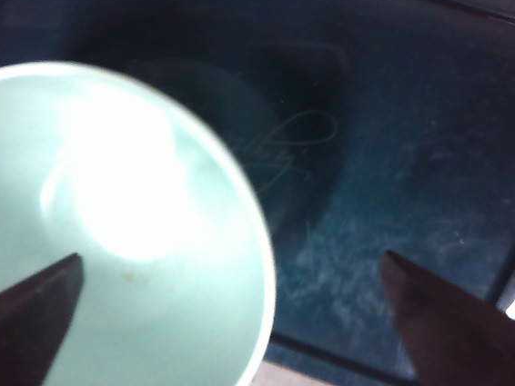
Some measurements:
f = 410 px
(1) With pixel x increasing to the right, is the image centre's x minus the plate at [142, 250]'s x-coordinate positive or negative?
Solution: positive
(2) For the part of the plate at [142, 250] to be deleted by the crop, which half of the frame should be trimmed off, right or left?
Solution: left
